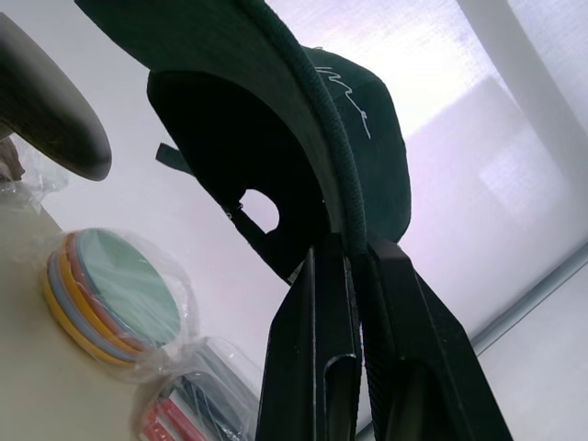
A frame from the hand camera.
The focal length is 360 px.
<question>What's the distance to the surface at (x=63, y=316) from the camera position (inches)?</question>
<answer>approximately 14.9 inches</answer>
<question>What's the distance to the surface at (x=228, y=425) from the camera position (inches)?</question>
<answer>approximately 17.2 inches</answer>
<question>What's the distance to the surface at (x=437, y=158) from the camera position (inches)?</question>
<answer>approximately 29.1 inches</answer>
